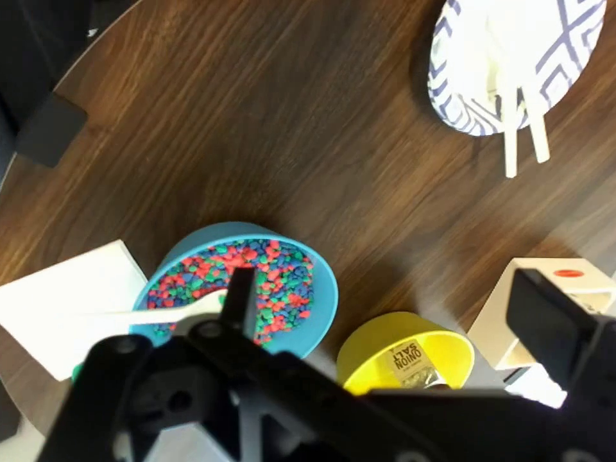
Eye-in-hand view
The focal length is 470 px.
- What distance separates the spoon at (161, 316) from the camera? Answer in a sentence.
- The distance between the lens and the spoon at (161, 316) is 36.2 cm.
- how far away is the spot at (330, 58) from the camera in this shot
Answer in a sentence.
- The spot at (330, 58) appears at a camera distance of 35.9 cm.
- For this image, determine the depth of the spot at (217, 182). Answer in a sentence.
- The distance from the camera to the spot at (217, 182) comes out to 38.8 cm.
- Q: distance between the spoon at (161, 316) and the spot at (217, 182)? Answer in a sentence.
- The distance of the spoon at (161, 316) from the spot at (217, 182) is about 11.7 cm.
